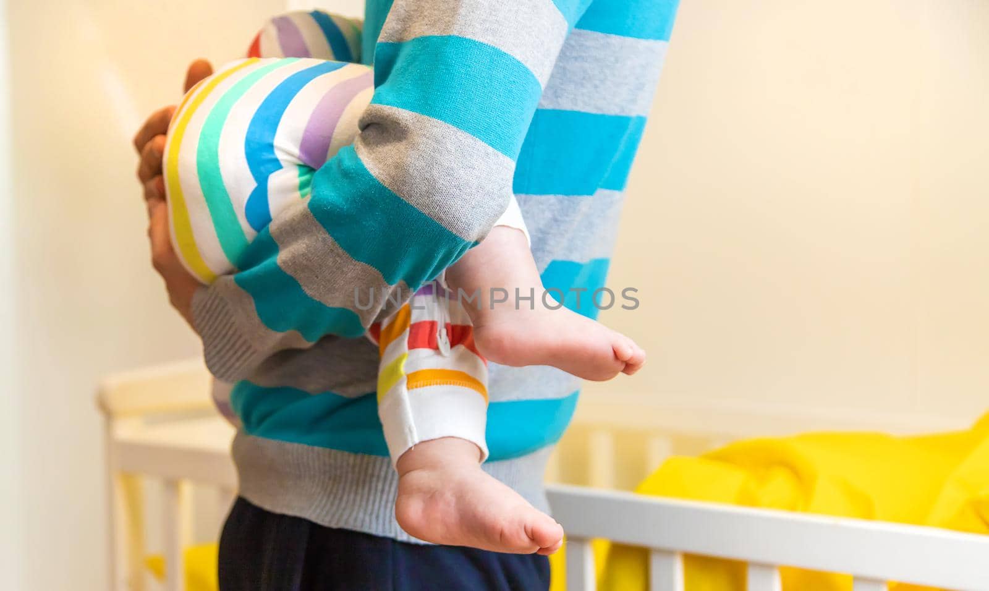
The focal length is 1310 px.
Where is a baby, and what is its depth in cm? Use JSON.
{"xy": [424, 336], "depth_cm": 80.0}
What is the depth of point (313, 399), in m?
0.843
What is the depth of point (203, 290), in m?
0.856
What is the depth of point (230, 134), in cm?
81.2
